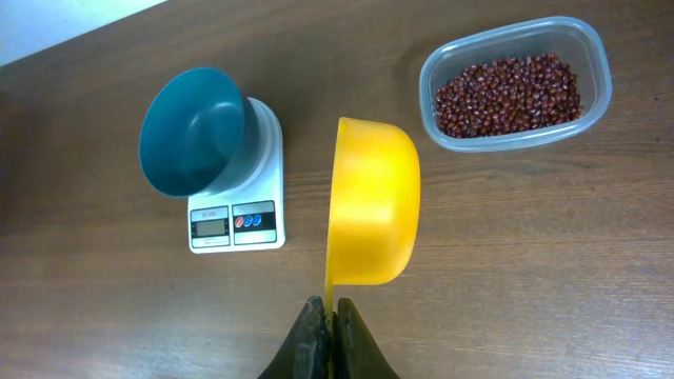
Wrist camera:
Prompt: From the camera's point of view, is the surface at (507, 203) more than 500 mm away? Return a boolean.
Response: false

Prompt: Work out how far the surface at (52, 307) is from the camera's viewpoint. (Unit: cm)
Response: 59.7 cm

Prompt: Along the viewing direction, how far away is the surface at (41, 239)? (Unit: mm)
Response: 646 mm

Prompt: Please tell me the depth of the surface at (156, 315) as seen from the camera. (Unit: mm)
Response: 511 mm

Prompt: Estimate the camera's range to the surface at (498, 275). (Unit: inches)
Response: 14.1 in

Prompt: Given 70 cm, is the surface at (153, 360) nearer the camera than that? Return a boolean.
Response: true

